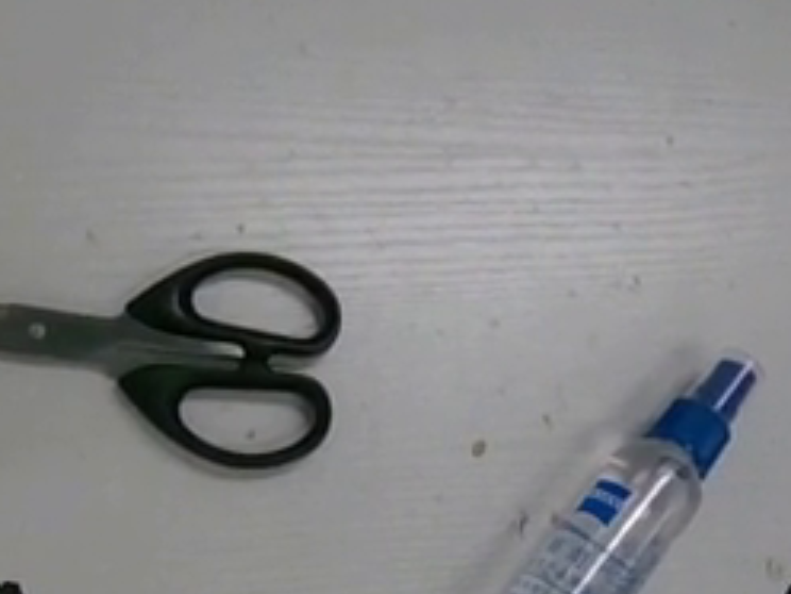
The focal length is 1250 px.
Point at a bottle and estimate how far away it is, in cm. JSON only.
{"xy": [604, 550], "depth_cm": 36.5}
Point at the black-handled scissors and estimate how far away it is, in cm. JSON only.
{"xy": [164, 352], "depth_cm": 36.0}
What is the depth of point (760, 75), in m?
0.432
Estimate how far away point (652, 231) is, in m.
0.414
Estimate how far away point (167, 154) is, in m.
0.372
